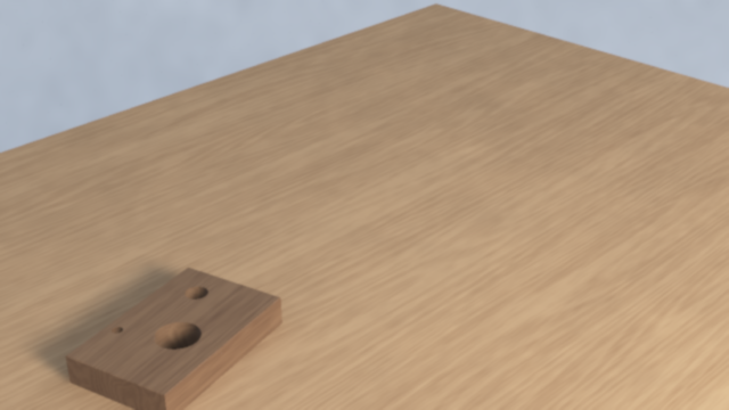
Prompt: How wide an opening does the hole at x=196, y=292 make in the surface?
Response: 0.014 m

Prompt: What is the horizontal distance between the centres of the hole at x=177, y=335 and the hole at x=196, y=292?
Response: 0.044 m

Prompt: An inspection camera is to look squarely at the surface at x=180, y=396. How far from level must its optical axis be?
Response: 0 deg

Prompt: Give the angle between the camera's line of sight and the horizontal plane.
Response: 28 deg

